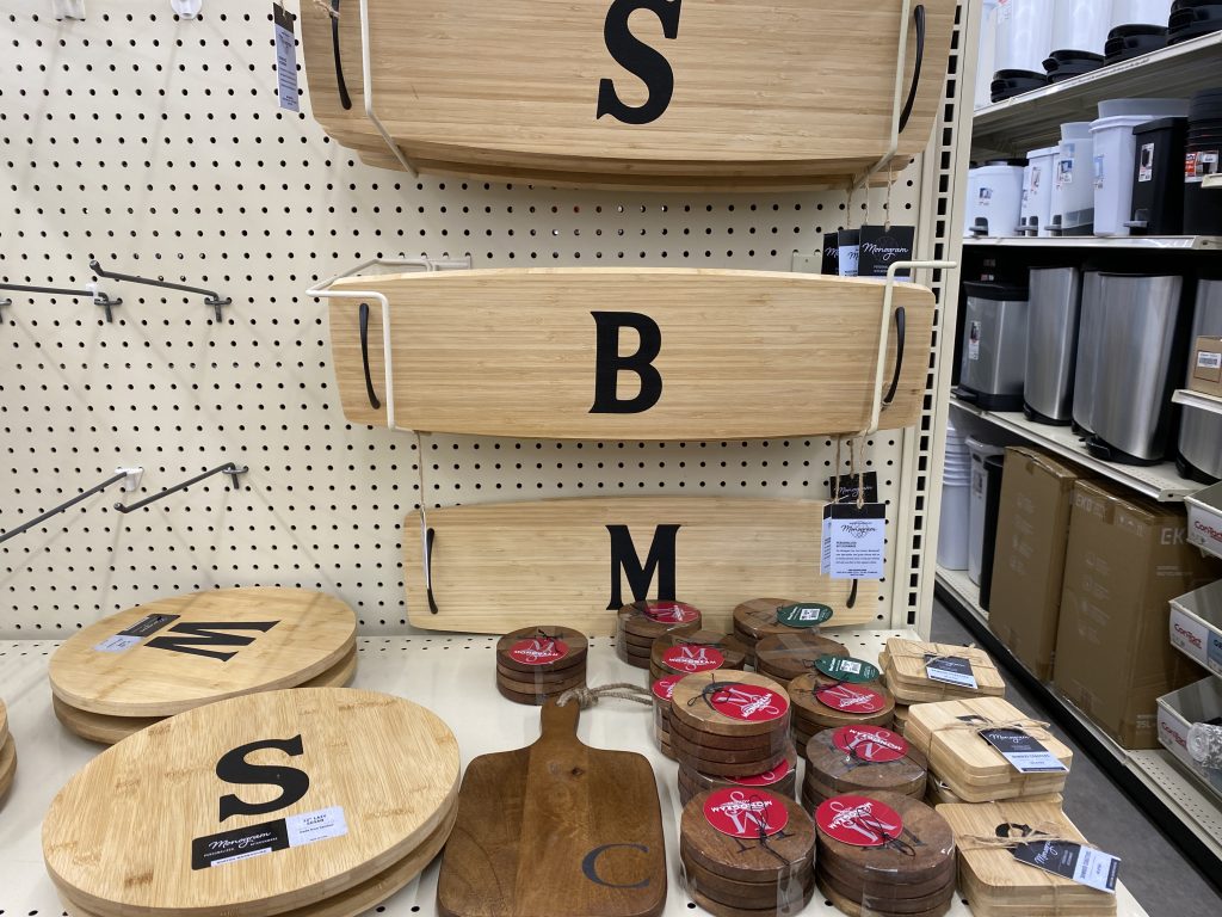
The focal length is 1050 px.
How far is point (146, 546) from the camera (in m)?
1.324
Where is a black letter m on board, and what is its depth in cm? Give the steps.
Location: (209, 638)
Opposite edges: (144, 645), (278, 622)
Apparent span = √((278 - 144)² + (645 - 622)²) = 136 px
True span ≈ 15.4 cm
Depth = focal length × true span / apparent span = 1050 × 15.4 / 136 = 118.9 cm
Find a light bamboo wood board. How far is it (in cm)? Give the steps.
Location: (672, 395)
Opposite edges: (335, 351), (926, 356)
Apparent span = √((926 - 335)² + (356 - 351)²) = 591 px
True span ≈ 60.7 cm
Depth = focal length × true span / apparent span = 1050 × 60.7 / 591 = 107.8 cm
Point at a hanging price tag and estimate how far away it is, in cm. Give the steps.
Location: (1072, 862)
Opposite edges: (1014, 848), (1115, 874)
Apparent span = √((1115 - 1014)² + (874 - 848)²) = 104 px
True span ≈ 8.8 cm
Depth = focal length × true span / apparent span = 1050 × 8.8 / 104 = 88.8 cm
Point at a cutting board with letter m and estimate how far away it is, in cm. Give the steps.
Location: (619, 562)
Opposite edges: (407, 566), (872, 580)
Apparent span = √((872 - 407)² + (580 - 566)²) = 465 px
True span ≈ 57.3 cm
Depth = focal length × true span / apparent span = 1050 × 57.3 / 465 = 129.4 cm
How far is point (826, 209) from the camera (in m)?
1.215
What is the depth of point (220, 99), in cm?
118.0
